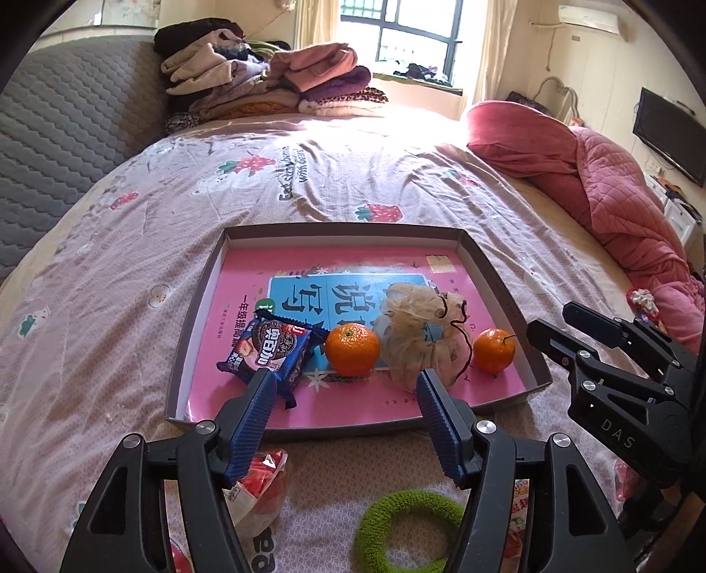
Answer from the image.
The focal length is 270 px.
### how far past pixel [413, 459] is pixel [515, 204], depth-wise
I need it in mm.
290 millimeters

### Is pixel [341, 470] nearer the camera than pixel [187, 248], or is it the reverse?
Pixel [341, 470]

### How much extra depth does pixel [525, 241] have over the tray at pixel [200, 308], in mm?
162 millimeters

